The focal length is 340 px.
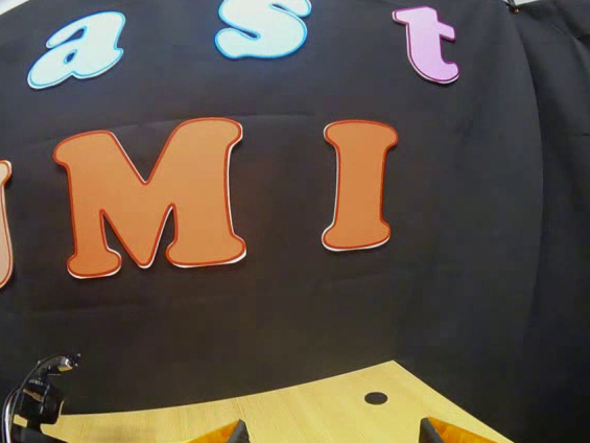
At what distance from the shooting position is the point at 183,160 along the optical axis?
55.1cm

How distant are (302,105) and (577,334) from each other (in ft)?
2.99

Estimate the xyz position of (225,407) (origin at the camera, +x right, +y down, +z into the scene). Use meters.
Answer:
(-0.152, 0.417, 0.568)

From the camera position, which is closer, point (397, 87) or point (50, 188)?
point (50, 188)

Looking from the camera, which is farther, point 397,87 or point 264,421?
point 397,87

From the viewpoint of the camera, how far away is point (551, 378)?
622mm

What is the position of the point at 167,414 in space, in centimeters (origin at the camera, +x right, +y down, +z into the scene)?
(-27.7, 43.1, 54.6)

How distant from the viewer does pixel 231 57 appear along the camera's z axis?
57.1 centimetres

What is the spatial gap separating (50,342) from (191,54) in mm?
672

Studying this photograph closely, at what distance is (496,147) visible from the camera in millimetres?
747

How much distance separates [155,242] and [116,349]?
0.25m

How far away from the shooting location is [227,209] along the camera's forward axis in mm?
577

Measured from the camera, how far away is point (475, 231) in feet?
2.43

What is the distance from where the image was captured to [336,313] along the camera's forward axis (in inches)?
25.86

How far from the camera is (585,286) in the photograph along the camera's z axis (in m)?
0.60

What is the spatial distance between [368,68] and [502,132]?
1.348ft

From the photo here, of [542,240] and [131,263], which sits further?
[542,240]

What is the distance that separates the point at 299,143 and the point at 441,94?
0.41 metres

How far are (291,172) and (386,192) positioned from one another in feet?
0.69

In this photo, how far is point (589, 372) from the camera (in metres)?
0.53

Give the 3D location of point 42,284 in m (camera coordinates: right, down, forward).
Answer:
(-0.476, 0.103, 0.486)
